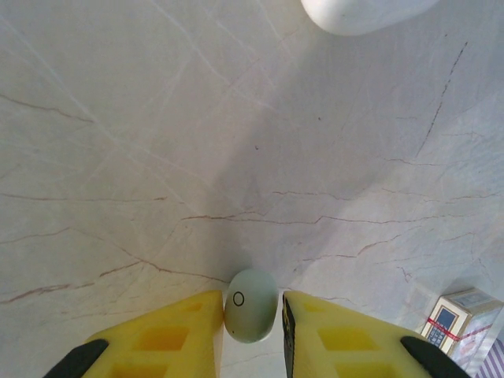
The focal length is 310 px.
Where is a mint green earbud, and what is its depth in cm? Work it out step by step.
Location: (250, 304)
Edges: (244, 343), (256, 269)
Size in the image = sqrt((256 - 244)^2 + (343 - 269)^2) = 75 px
Real size: about 2.1 cm
Distance = focal length * real size / size in the image = 310 * 2.1 / 75 = 8.7 cm
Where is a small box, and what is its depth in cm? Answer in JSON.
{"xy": [461, 315], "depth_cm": 19.0}
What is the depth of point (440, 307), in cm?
20.0
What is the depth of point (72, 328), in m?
0.08
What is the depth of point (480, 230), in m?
0.20
